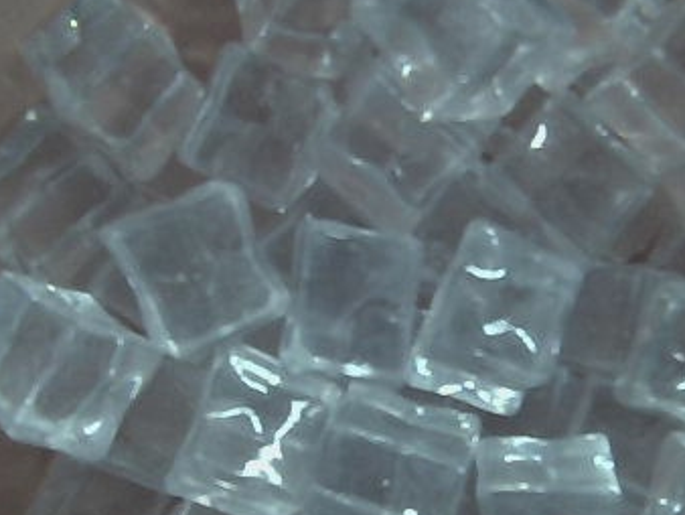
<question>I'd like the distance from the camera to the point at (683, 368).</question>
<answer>14.8 centimeters</answer>
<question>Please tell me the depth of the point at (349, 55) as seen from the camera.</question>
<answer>15.8 centimeters</answer>
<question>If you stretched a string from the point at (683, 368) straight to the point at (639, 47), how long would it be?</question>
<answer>5.1 centimeters</answer>
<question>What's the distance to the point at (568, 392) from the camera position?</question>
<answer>15.2 centimeters</answer>
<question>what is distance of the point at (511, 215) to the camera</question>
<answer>15.4 centimeters</answer>
